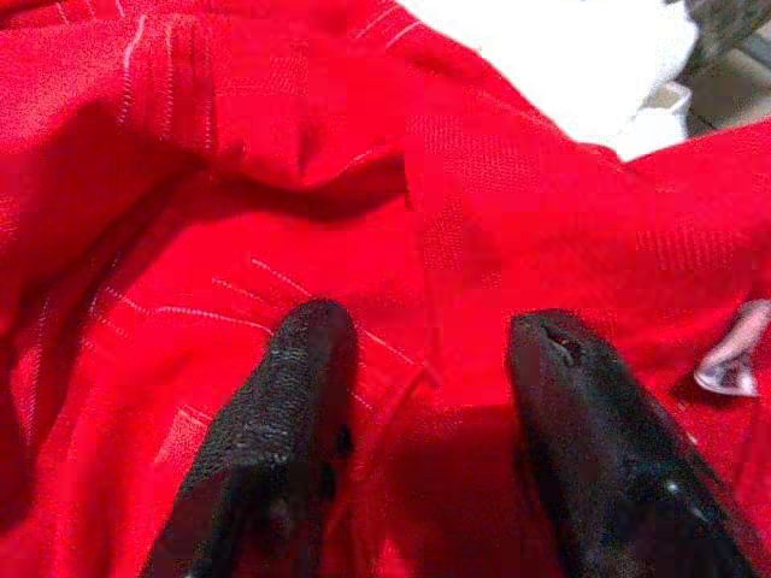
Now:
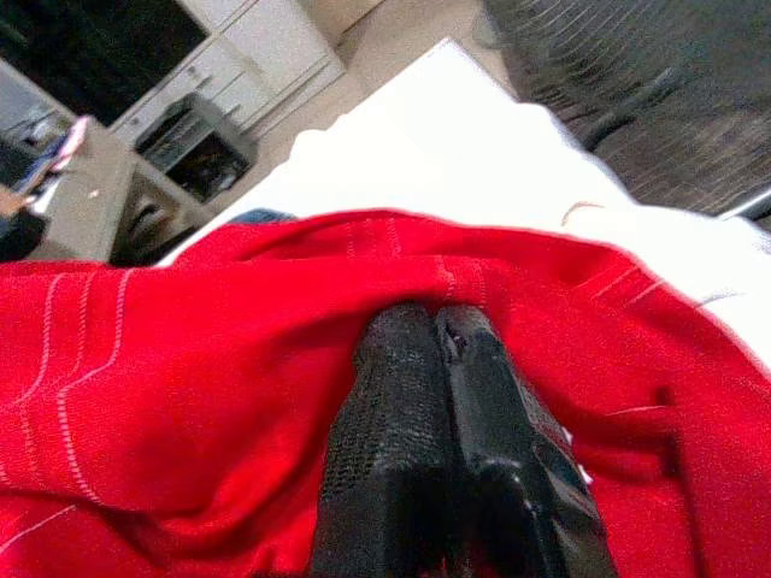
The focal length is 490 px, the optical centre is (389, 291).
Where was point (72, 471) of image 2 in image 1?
out of view
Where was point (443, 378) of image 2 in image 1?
on the gripper
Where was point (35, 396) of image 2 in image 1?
out of view
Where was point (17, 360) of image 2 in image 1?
out of view
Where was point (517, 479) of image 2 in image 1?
on the gripper
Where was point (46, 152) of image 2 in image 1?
out of view
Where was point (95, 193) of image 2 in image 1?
out of view
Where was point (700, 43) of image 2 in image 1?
out of view
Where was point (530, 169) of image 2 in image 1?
out of view
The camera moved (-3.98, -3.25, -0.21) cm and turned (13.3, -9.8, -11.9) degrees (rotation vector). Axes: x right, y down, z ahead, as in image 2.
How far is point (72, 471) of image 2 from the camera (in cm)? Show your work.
Same point in image 1: out of view, so can't triangulate
Depth ≈ 8.6 cm
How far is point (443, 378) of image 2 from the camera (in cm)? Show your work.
Same point in image 1: it moves with the camera, so can't triangulate
Depth ≈ 7.0 cm
